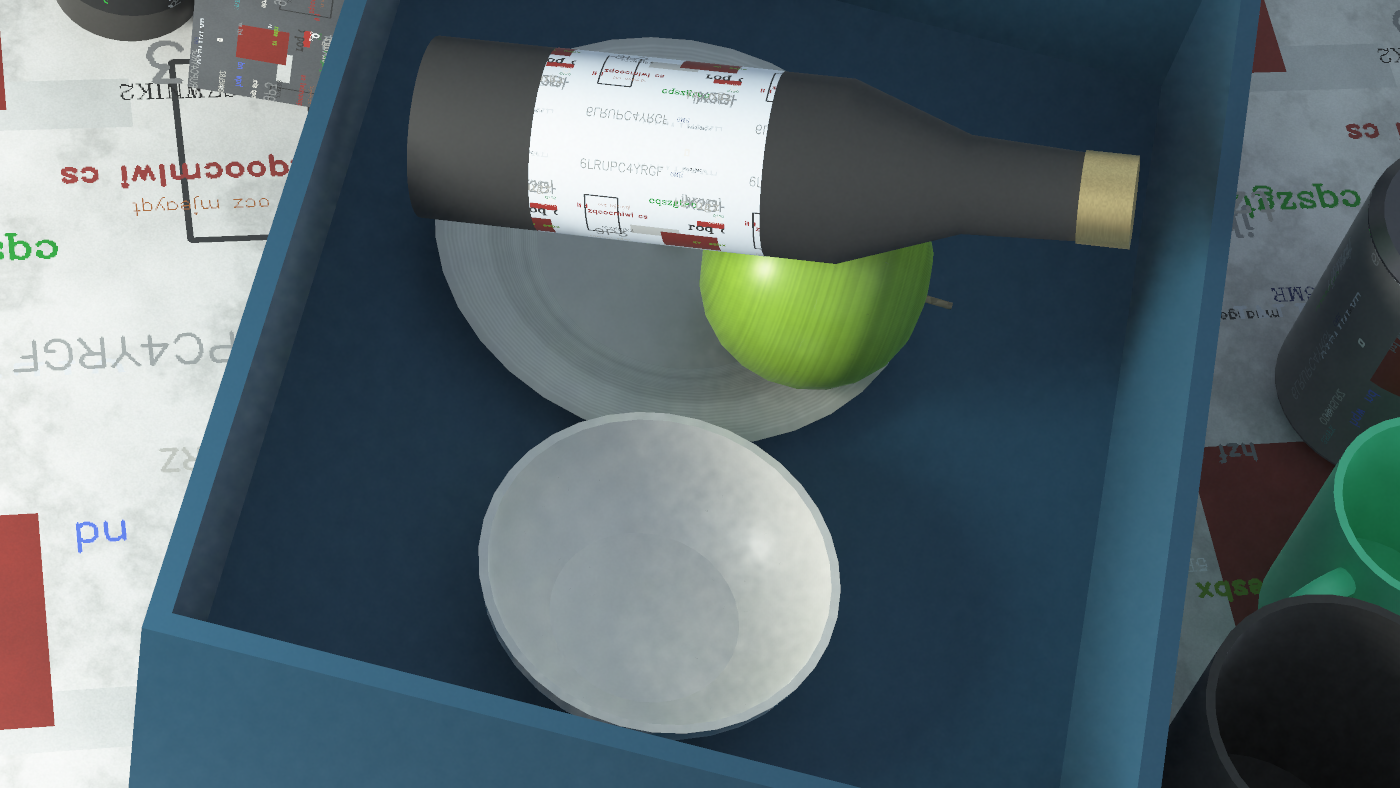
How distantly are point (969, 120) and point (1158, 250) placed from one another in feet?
0.34

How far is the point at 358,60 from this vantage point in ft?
3.78

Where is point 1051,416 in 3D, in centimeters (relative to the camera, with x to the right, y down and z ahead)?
(12.5, 0.8, 122.7)

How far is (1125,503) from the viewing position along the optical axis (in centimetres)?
116.2

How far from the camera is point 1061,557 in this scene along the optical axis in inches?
47.09

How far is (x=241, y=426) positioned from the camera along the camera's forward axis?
41.96 inches

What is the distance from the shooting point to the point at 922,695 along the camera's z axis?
1158mm

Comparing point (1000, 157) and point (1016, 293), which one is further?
point (1016, 293)

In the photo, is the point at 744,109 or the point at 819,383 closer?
the point at 744,109

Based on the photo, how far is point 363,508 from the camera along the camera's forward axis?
1158mm

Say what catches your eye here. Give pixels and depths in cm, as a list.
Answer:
- bowl (658, 574): 116.0 cm

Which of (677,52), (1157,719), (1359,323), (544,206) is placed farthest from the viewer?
(677,52)

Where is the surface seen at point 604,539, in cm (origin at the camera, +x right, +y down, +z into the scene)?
(-3.2, 4.9, 116.3)

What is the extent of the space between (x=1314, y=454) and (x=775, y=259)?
230mm

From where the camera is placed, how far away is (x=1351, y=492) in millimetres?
1190

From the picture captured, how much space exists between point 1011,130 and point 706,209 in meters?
0.23

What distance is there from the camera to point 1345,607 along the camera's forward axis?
1.08 m

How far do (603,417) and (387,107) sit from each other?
0.554ft
